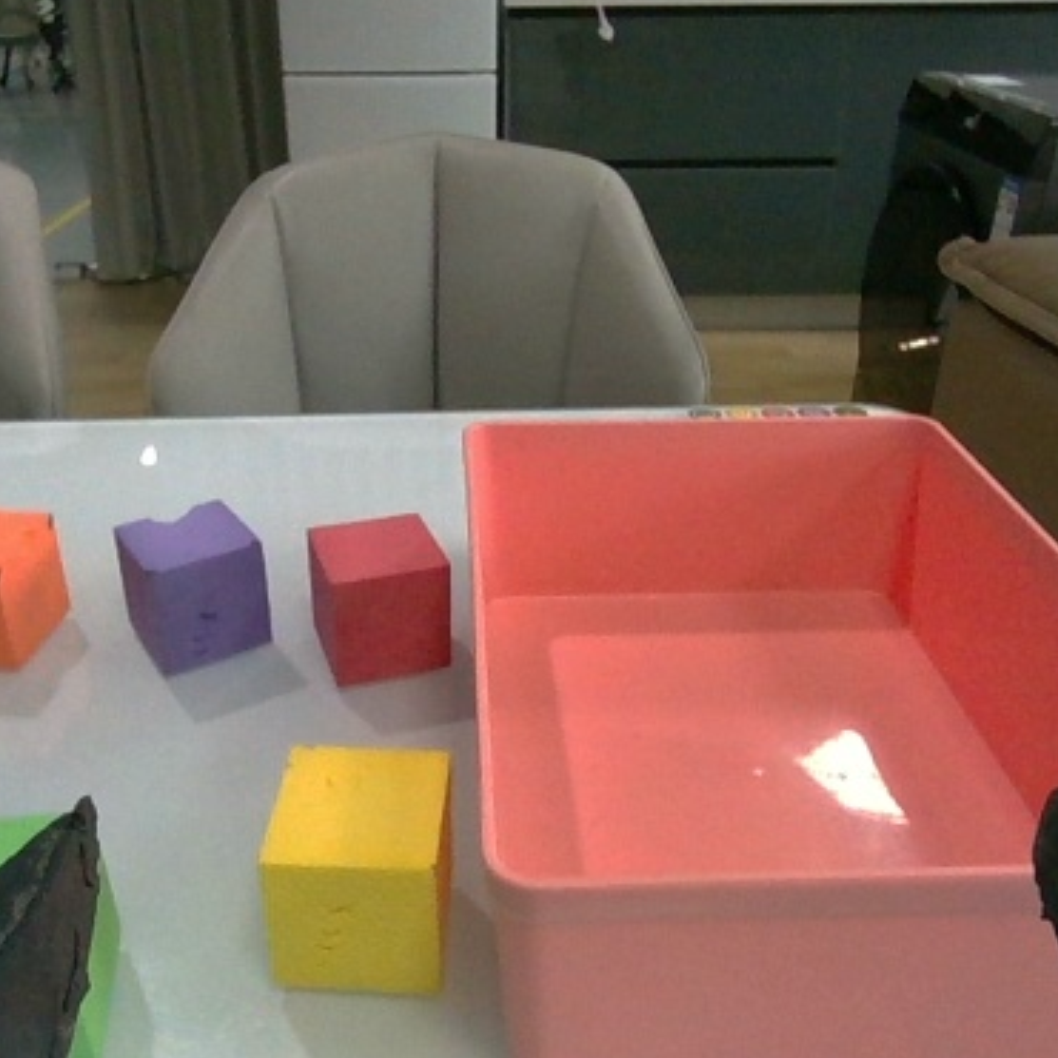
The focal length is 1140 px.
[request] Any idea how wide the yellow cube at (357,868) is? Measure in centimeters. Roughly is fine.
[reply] ~6 centimeters
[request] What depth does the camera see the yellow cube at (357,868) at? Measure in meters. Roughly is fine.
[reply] ~0.37 meters
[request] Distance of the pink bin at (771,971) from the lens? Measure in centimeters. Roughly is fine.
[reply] ~33 centimeters
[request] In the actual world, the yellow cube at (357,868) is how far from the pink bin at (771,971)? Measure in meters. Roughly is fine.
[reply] ~0.13 meters
